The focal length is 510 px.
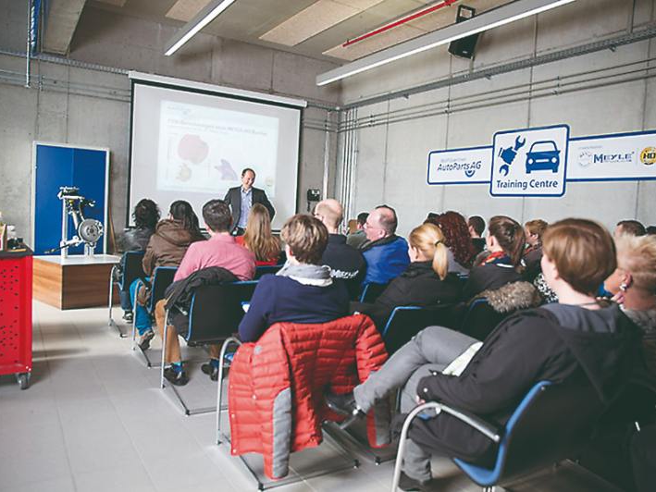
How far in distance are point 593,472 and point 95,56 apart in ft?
25.6

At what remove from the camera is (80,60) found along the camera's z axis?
7293 mm

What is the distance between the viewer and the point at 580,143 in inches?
228

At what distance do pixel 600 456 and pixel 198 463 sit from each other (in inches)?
79.5

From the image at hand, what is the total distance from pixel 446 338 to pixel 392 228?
5.10 ft

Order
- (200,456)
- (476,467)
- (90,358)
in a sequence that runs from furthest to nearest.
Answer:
(90,358) → (200,456) → (476,467)

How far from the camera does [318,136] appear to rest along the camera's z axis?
31.3ft

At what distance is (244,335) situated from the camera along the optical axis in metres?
2.14

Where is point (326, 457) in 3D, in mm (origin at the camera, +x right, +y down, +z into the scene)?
(-9, 1046, 2514)

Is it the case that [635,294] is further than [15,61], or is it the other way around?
[15,61]

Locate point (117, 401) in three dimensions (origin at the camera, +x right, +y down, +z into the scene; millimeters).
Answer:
(-1264, 939, 3083)

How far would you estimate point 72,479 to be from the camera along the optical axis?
2.20m

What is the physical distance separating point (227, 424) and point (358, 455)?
77 centimetres

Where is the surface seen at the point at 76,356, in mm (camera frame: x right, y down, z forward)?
(-1921, 844, 3915)

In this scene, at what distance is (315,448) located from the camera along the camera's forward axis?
2621 millimetres

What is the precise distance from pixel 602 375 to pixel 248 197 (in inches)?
254

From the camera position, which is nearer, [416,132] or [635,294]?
[635,294]

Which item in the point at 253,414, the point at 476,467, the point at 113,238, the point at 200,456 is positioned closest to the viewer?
the point at 476,467

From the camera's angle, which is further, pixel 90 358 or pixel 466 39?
pixel 466 39

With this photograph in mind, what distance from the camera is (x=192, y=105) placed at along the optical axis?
26.4 ft

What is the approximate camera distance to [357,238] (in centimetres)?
552

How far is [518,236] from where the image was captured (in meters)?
2.90

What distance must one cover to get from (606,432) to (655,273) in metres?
0.71
